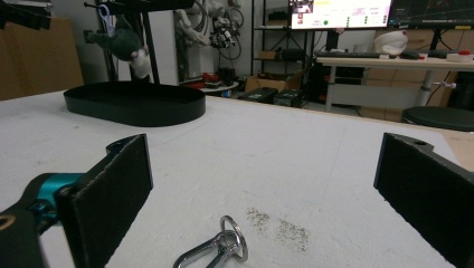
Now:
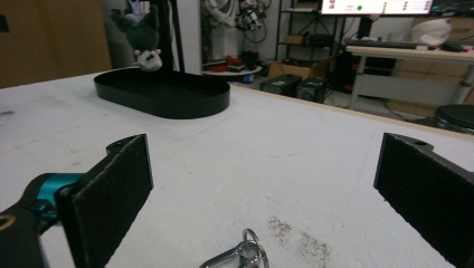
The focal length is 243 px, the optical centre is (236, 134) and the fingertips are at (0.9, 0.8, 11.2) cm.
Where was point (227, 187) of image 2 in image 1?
[204, 184]
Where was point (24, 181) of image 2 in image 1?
out of view
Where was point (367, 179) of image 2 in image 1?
[341, 168]
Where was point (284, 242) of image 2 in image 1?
[263, 231]
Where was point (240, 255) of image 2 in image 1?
[219, 244]
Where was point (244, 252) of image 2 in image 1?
[222, 242]
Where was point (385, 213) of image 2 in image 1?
[358, 196]
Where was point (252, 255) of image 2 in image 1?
[230, 244]
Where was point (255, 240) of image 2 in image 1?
[233, 226]
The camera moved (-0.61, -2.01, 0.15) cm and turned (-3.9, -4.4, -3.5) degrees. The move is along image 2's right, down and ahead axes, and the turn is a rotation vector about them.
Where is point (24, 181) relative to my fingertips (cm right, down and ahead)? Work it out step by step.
In image 1: out of view, so can't triangulate
Depth by eye ≈ 23.7 cm
Right of the camera ≈ -20.9 cm
Down from the camera ≈ 4.6 cm
From the fingertips = (right, down, depth) − fingertips = (-20.9, 4.6, 23.7) − (0.9, 0.8, 11.2) = (-21.8, 3.8, 12.5) cm
Is that point where the fingertips would close? no
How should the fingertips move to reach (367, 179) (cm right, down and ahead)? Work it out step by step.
In image 1: (341, 168)
Lens distortion: small
Without the rotation = (341, 168) rotated by (3.9, 4.4, 3.5) degrees = (361, 159)
Shift in y = 159 − 179 = -20 px
Pixels from centre = 159 − 134 = 25 px
Depth = (focal length × move down − pixels from centre × move ahead) / shift = (243 × (-2.01) − 25 × 0.15) / (-20) = (-488.43 − 3.75) / (-20) = -492.18 / (-20) = 24.6 cm
Right of the camera = (x − centre x) × depth / focal length = (367 − 236) × 24.6 / 243 = 13.3 cm
Down from the camera = (y − centre y) × depth / focal length = (179 − 134) × 24.6 / 243 = 4.6 cm
From the fingertips = (right, down, depth) − fingertips = (13.3, 4.6, 24.6) − (0.9, 0.8, 11.2) = (12.4, 3.8, 13.4) cm
Is that point where the fingertips would close? no
